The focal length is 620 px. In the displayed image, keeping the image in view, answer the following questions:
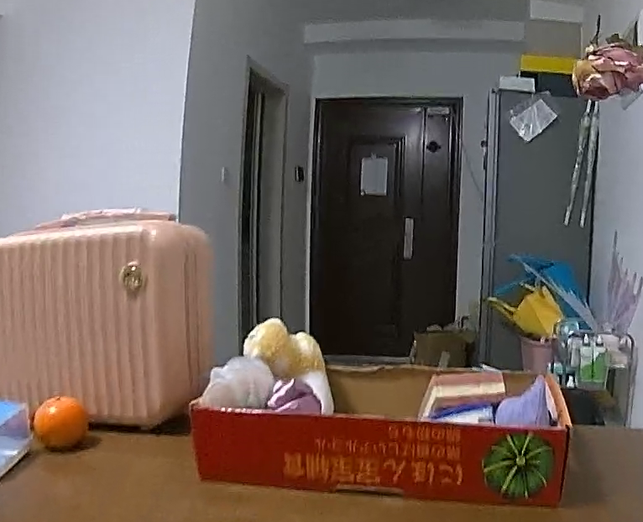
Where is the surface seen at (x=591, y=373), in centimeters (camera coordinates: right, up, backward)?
(88.3, -35.0, -189.7)

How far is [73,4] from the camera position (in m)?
3.106

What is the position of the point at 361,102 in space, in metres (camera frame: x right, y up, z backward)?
(0.280, 1.292, -4.981)

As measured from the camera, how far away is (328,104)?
5046mm

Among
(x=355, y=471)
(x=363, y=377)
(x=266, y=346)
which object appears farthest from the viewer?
(x=363, y=377)

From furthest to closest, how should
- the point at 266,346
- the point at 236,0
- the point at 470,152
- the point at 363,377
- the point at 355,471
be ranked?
the point at 470,152, the point at 236,0, the point at 363,377, the point at 266,346, the point at 355,471

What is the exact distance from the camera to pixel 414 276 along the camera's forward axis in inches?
194.02

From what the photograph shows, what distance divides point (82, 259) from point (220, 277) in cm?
286.1

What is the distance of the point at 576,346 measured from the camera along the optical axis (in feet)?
6.448

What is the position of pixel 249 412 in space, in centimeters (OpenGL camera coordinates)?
(-6.2, -12.5, -51.7)

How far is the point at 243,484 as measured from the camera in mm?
524

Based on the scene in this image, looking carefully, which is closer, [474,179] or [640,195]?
[640,195]

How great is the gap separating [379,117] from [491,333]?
243.5 centimetres

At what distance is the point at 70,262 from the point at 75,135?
8.851 feet

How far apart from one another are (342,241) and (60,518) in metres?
4.621

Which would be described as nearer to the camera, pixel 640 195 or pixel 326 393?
pixel 326 393

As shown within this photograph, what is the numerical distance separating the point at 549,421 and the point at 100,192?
2931 millimetres

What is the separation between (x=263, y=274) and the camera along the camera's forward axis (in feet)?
13.905

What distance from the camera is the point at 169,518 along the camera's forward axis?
45.6 centimetres

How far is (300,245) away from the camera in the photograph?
4.886 meters

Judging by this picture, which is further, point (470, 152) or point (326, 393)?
point (470, 152)

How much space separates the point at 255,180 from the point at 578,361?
2708 mm

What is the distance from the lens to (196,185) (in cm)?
315.6
